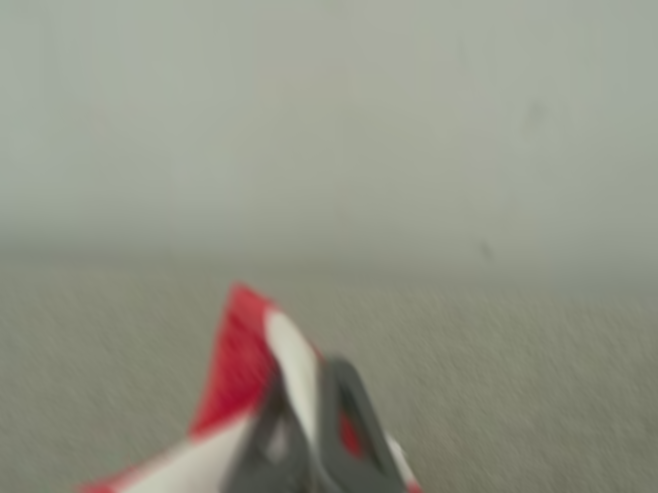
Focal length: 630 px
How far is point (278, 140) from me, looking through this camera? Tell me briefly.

Maybe 0.379 m.

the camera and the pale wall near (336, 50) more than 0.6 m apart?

no

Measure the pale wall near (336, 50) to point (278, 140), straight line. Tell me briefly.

approx 0.067 m

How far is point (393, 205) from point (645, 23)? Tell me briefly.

0.154 m

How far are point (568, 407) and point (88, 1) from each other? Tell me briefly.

The distance is about 0.334 m.

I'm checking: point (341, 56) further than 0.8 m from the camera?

no

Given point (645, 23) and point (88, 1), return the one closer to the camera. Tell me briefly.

That's point (645, 23).

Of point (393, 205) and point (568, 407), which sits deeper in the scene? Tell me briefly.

It would be point (393, 205).

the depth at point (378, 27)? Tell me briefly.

That's 0.318 m.

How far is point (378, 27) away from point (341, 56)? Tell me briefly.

Roughly 0.025 m in a straight line.

